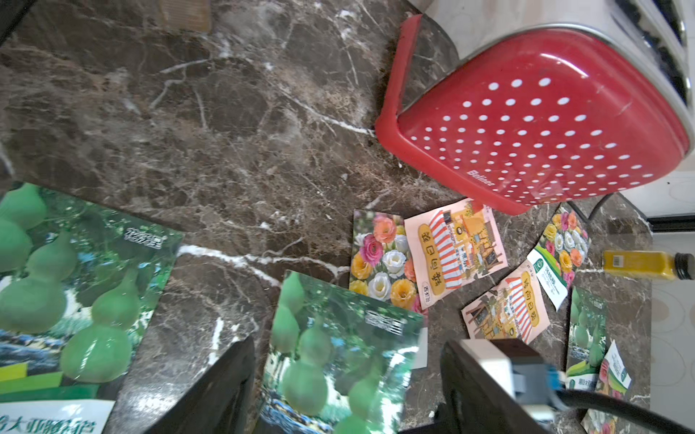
<question>Would pushing the flower packet located at <457, 250> toward the gripper mean moving it rightward in the camera's view?
A. no B. yes</question>
<answer>A. no</answer>
<question>A vertical line sweeps across the photo from right to left. Which does it reach last, the green gourd-print packet located at <88, 259> or the flower packet located at <457, 250>?
A. the flower packet B. the green gourd-print packet</question>
<answer>B. the green gourd-print packet</answer>
